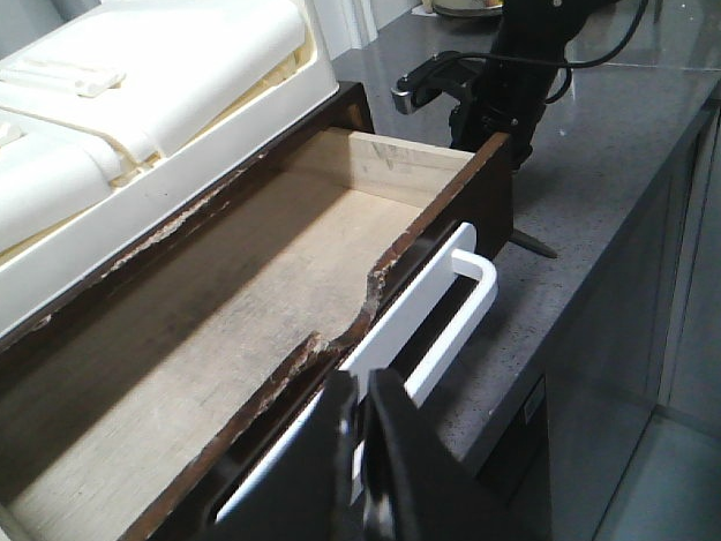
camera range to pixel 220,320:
0.37 m
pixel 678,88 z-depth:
0.69 m
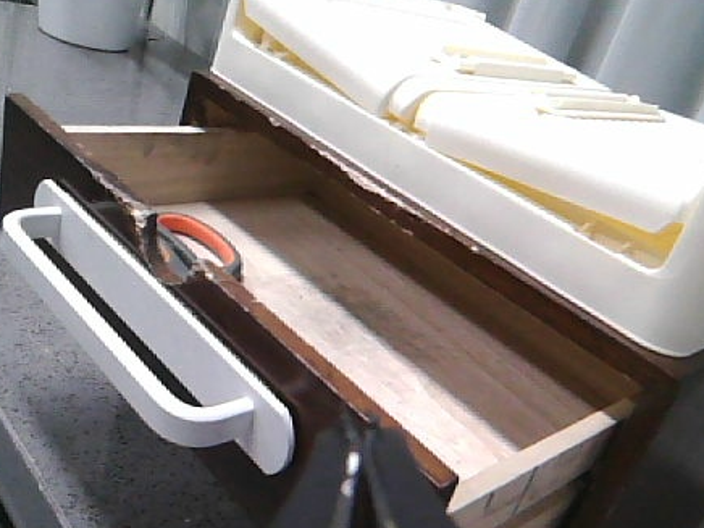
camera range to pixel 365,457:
0.10 m
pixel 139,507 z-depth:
0.43 m
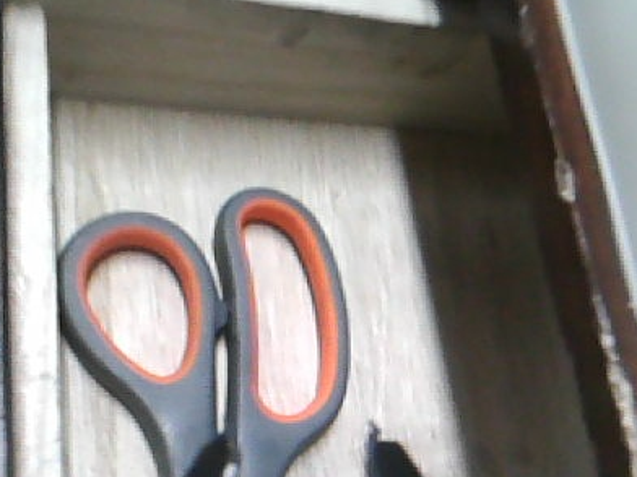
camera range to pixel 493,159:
0.28 m
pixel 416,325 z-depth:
0.24 m
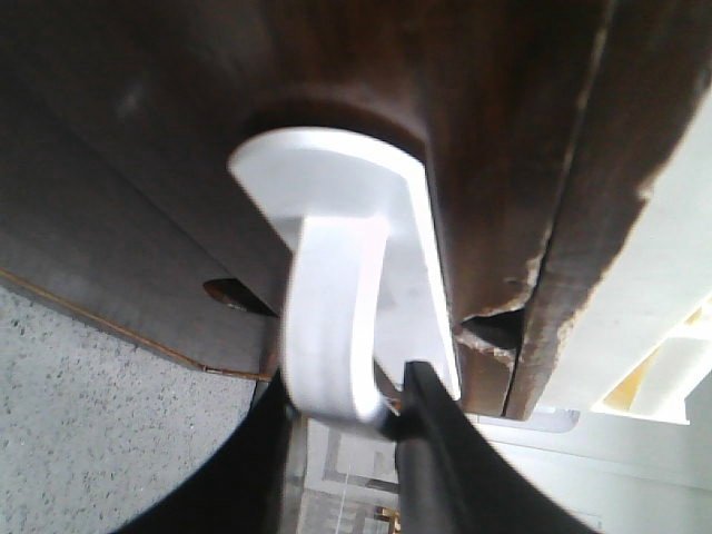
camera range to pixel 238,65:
0.07 m
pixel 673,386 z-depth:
0.21 m
